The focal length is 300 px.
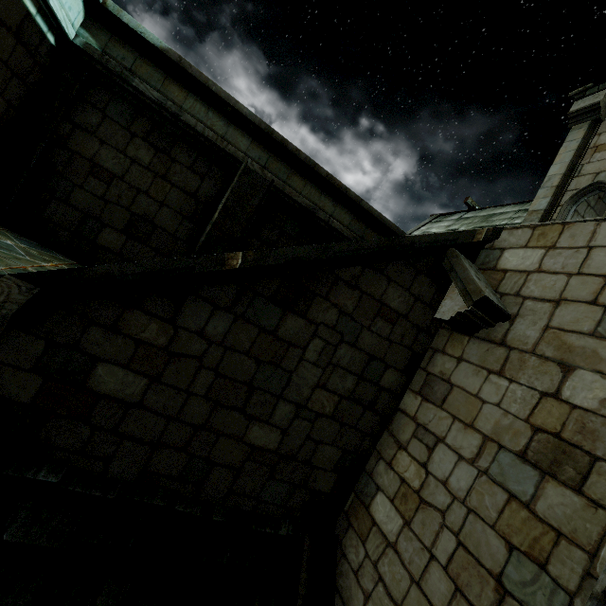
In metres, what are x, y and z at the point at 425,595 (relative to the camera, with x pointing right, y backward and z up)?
(1.31, -3.23, -3.11)

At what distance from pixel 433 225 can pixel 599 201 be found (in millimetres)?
7908

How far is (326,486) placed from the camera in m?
4.47

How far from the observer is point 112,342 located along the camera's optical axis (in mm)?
3260

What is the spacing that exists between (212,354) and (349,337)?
1.85m

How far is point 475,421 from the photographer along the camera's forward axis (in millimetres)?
3631

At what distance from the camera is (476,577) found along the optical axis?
2.94 metres

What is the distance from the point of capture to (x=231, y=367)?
3.73 metres

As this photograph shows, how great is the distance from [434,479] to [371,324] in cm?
206

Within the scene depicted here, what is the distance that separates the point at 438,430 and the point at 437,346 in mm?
1238

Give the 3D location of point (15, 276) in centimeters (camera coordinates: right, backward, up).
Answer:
(-260, -274, 24)

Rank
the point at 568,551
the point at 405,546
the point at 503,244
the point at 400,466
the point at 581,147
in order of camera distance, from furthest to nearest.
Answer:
1. the point at 581,147
2. the point at 503,244
3. the point at 400,466
4. the point at 405,546
5. the point at 568,551

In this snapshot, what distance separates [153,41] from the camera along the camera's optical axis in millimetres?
4773

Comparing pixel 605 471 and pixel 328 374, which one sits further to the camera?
pixel 328 374

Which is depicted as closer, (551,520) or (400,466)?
(551,520)

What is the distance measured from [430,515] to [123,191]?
6.61m

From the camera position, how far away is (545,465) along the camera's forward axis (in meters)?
2.90

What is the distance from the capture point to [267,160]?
5762 millimetres

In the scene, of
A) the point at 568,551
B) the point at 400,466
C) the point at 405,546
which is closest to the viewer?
the point at 568,551

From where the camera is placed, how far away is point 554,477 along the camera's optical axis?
280 cm

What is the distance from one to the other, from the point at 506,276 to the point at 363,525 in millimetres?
3996

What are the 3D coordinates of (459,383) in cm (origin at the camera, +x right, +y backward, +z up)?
(209, -404, -107)

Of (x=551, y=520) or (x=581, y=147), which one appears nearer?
(x=551, y=520)
